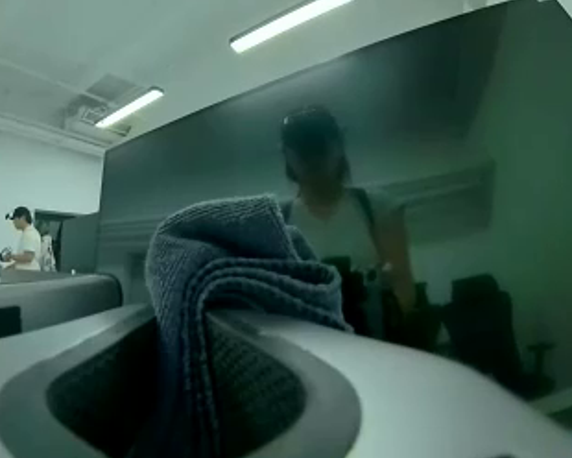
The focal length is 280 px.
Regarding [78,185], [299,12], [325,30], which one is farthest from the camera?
[78,185]

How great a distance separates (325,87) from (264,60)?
3.249 meters

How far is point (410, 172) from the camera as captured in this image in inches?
9.80

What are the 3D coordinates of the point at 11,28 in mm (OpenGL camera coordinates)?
(-2706, 2051, -1429)

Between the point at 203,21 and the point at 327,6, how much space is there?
1568 mm

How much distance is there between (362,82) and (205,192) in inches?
7.89

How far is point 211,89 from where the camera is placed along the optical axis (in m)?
3.214

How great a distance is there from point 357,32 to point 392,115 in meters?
3.122

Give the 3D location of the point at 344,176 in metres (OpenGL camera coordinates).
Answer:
(0.054, 0.046, -0.264)

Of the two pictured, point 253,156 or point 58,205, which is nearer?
point 253,156

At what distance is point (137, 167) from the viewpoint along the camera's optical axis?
13.01 inches

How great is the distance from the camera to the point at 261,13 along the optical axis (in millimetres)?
2746

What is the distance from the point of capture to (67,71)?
2.464 metres

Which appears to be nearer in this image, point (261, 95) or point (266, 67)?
point (261, 95)

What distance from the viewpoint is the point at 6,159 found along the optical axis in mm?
2343

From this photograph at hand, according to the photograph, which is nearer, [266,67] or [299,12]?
[299,12]

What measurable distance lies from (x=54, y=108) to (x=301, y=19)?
3.788 meters

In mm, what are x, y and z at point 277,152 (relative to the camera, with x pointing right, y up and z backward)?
(-6, 76, -281)

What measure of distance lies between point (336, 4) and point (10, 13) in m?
3.199

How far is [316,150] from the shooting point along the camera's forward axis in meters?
0.272

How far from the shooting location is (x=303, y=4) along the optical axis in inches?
75.68

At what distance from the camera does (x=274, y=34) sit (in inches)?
84.07

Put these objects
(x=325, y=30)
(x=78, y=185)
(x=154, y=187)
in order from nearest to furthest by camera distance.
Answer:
(x=154, y=187), (x=325, y=30), (x=78, y=185)
